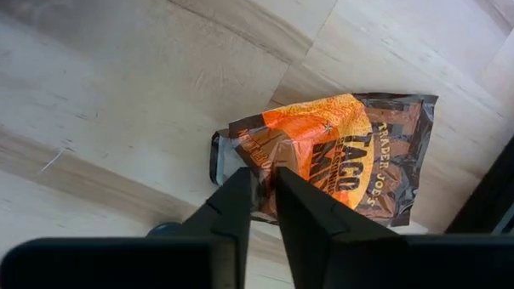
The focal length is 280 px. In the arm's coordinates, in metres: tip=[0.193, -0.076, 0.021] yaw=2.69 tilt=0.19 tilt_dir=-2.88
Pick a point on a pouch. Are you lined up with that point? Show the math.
Pouch: at (345, 156)
Going straight down, the gripper lands at: (268, 182)
Error right in the image ≈ 0.042 m
Error up in the image ≈ 0.004 m
Image right, in the arm's axes = (cos(yaw), sin(yaw)) = (cos(2.69), sin(2.69)) = (-0.900, 0.436)
Image up, in the arm's axes = (-sin(yaw), cos(yaw)) = (-0.436, -0.900)
Move = error right × image right + error up × image up = 0.042 × (-0.900, 0.436) + 0.004 × (-0.436, -0.900) = (-0.040, 0.015) m
Target = tip + move = (0.193, -0.076) + (-0.040, 0.015) = (0.153, -0.061) m
Distance to move = √((-0.040)² + 0.015²) = 0.043 m
Lined up (within 0.02 m)? 0.043 ≥ 0.02, so no
